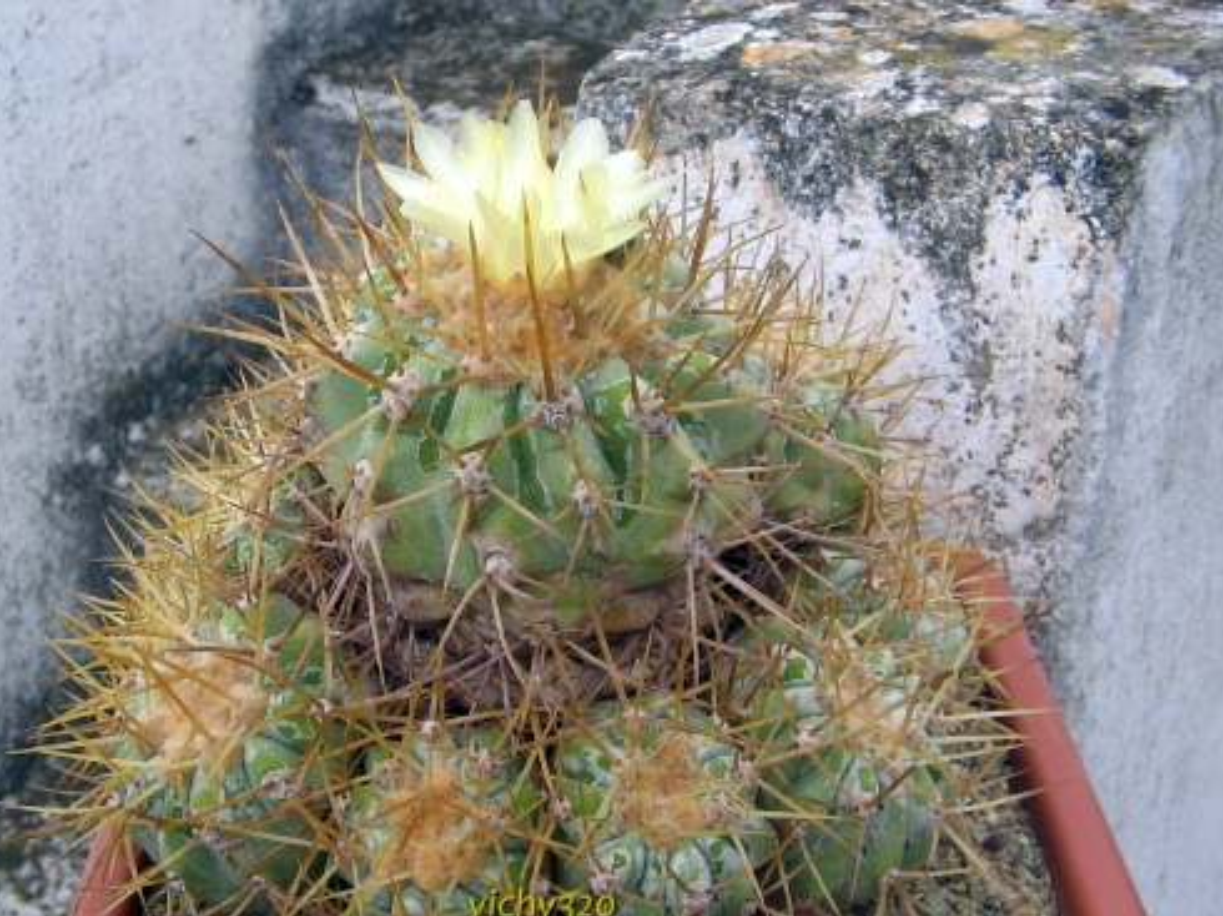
[INFO] depth at the green cactus body at (532, 458): 34.0cm
[INFO] the cactus plant at (532, 590) depth: 35.0cm
